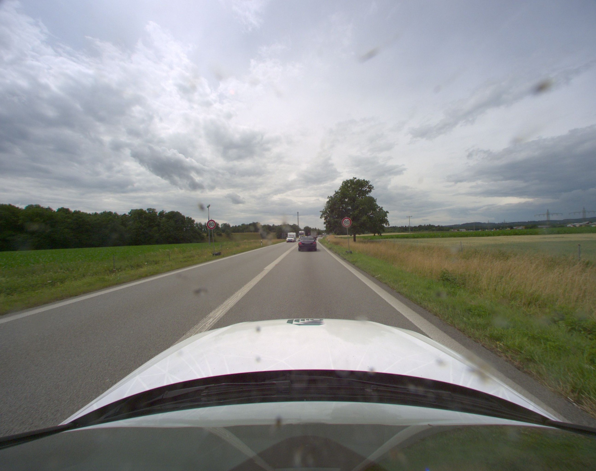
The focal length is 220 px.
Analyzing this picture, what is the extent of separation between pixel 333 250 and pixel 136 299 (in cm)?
1775

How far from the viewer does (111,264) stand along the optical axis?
46.4 feet

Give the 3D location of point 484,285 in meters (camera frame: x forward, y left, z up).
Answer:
(6.18, -5.05, -1.39)

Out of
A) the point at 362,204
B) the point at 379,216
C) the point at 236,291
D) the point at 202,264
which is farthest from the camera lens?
the point at 379,216

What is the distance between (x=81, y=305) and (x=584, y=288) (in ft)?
38.3

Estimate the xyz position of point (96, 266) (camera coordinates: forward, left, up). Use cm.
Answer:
(1421, 1310, -204)

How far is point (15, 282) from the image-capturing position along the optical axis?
30.5ft

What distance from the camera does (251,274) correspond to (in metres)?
8.86

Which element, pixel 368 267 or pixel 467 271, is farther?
pixel 368 267

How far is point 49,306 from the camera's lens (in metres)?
5.10

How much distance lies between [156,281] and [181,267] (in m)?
3.61

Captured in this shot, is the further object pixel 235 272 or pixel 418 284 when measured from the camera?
pixel 235 272

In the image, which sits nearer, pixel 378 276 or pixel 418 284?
pixel 418 284

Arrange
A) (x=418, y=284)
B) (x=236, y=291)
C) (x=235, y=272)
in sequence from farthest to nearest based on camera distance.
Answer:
(x=235, y=272)
(x=418, y=284)
(x=236, y=291)

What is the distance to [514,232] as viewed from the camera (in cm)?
4824

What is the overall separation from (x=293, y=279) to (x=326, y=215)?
109 feet

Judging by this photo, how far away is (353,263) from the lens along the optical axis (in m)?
11.9

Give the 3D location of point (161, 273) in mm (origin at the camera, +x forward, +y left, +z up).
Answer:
(9619, 6074, -1677)

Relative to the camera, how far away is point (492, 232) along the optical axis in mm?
51006

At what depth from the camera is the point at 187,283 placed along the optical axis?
24.4 feet

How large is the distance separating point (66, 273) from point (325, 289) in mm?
13621

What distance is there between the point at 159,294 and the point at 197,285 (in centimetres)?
123

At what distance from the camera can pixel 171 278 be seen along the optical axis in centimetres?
842
